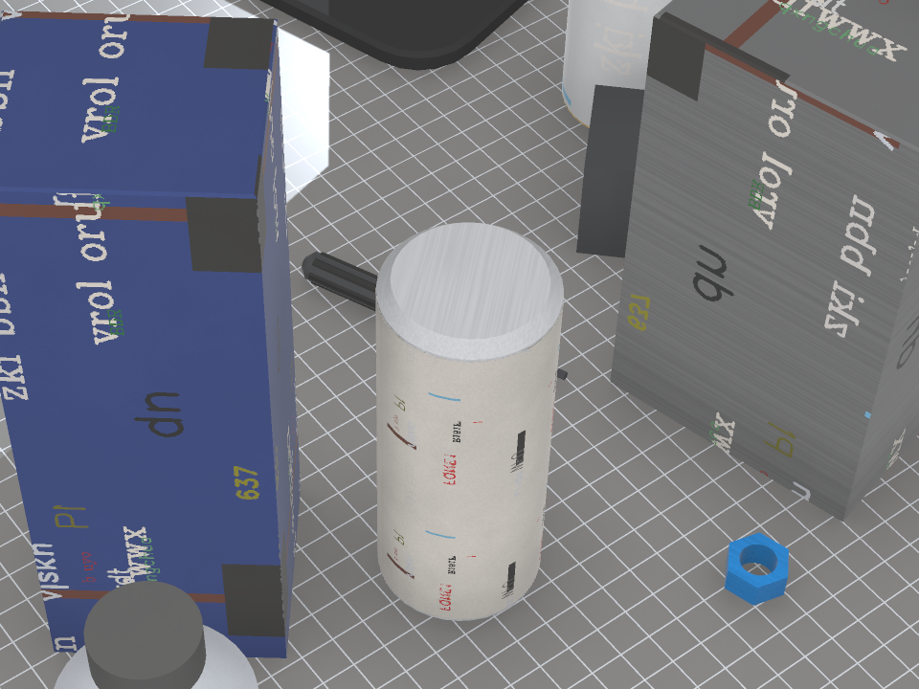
Give me the range from the camera to the box located at x=149, y=314. (in cm)
=> 55.8
What's the z-distance of the can located at x=464, y=416 from the camera? (in cm)
=> 60.8
Where along the depth axis is the nut located at x=761, y=555, counting from the camera? (in cm)
=> 70.3
